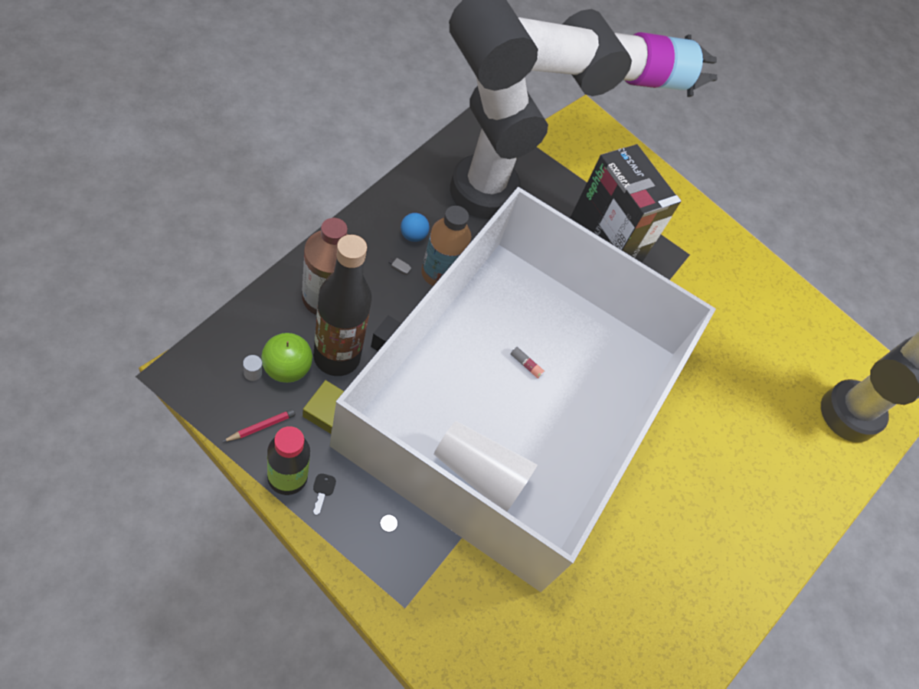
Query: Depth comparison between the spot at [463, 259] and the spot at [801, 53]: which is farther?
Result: The spot at [801, 53] lies farther out.
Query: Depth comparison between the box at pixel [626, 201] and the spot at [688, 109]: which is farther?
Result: The spot at [688, 109] lies farther out.
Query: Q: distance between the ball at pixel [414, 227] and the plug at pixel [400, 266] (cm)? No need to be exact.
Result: Roughly 6 centimetres.
